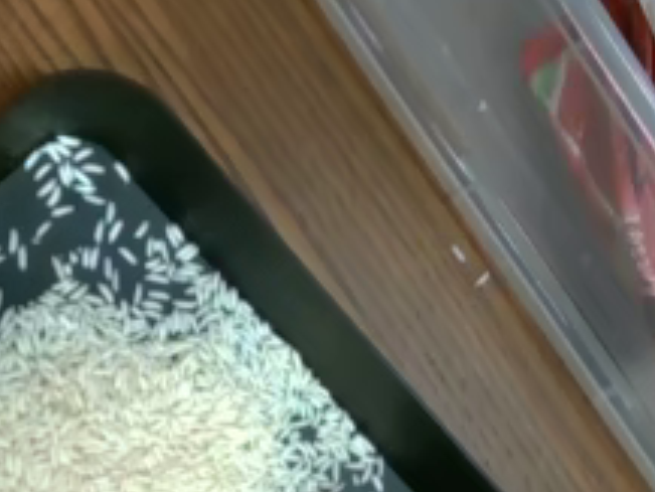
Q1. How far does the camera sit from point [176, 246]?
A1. About 288 mm.

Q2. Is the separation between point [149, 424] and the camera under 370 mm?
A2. Yes.

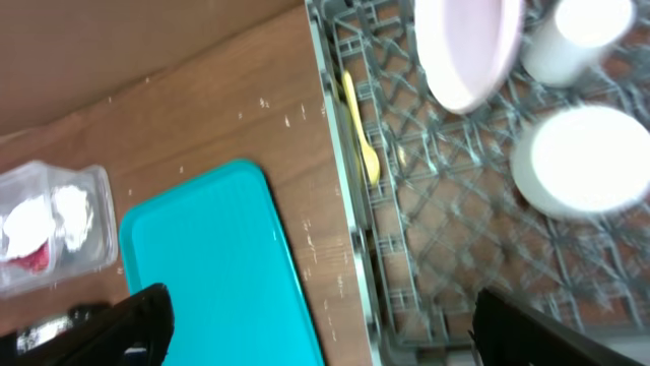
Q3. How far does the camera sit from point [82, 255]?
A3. About 606 mm.

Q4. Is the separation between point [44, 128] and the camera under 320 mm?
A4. No.

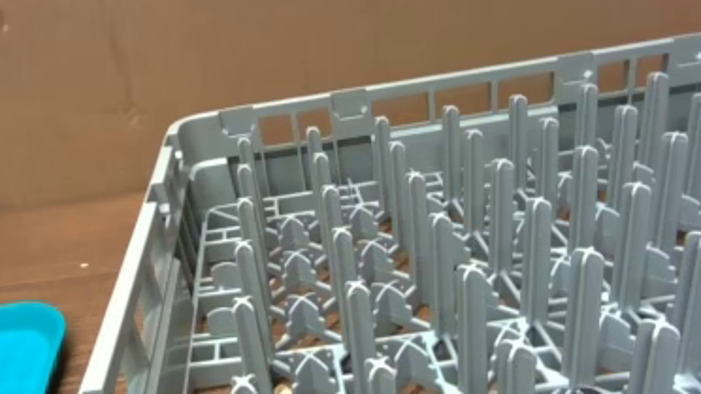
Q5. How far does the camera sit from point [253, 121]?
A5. About 486 mm.

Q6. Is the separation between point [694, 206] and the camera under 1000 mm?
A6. Yes.

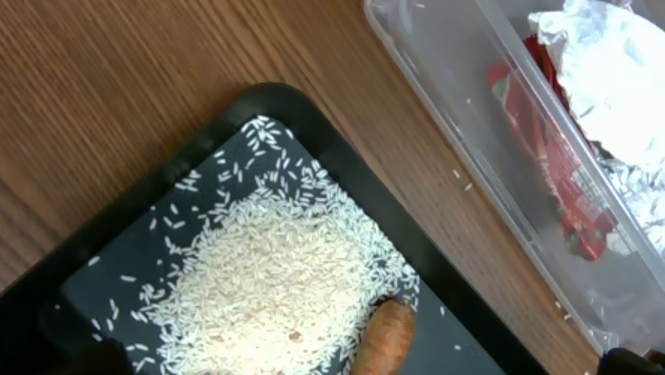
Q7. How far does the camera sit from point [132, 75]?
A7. About 272 mm.

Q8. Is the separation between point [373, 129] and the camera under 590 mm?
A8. Yes.

